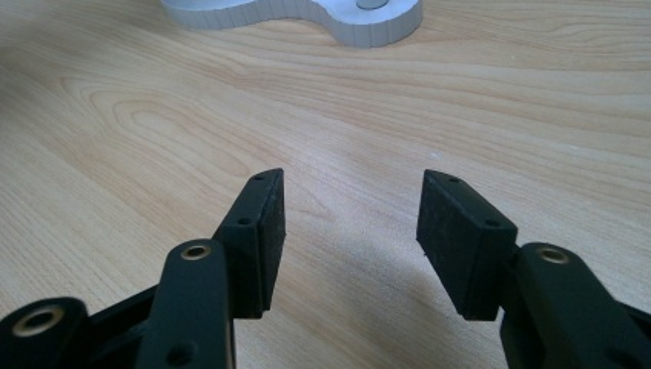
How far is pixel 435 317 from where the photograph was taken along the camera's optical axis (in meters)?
0.110

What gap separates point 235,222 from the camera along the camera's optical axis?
0.238ft

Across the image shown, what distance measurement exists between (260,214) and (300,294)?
0.058 metres

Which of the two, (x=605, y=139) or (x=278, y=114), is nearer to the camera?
(x=605, y=139)

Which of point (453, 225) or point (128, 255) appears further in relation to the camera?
point (128, 255)

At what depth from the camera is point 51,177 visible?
0.617ft

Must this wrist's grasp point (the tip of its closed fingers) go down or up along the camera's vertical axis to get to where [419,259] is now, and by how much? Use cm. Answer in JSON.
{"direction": "down", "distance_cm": 2.1}

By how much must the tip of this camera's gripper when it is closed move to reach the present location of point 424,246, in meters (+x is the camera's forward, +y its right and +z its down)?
(-0.006, 0.023, 0.013)

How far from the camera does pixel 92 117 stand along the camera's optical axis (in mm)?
214

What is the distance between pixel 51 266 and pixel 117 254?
0.033 meters

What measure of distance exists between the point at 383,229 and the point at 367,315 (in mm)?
33

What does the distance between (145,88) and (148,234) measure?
0.388ft

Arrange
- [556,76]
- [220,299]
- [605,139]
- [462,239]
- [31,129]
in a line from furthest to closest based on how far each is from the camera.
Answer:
[31,129] > [556,76] > [605,139] > [462,239] > [220,299]

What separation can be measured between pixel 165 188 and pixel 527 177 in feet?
0.539

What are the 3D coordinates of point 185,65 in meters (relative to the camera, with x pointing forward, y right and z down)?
(0.229, -0.096, -0.082)

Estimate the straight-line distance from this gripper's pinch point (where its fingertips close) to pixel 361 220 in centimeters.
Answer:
2.5

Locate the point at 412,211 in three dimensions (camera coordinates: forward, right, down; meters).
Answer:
(0.134, 0.035, 0.011)

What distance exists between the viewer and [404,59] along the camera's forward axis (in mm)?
188

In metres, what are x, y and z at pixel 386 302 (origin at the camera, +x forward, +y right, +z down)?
(0.116, 0.021, 0.041)

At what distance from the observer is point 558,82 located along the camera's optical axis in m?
0.157

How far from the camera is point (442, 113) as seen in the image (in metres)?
0.160

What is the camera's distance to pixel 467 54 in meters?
0.180

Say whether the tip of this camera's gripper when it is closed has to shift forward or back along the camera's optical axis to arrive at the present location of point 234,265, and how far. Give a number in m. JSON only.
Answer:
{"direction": "back", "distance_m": 0.040}

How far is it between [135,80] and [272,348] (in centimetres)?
20.6

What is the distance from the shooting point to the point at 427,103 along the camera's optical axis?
0.541 feet

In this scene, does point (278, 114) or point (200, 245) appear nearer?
point (200, 245)

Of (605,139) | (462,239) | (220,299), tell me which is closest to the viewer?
(220,299)
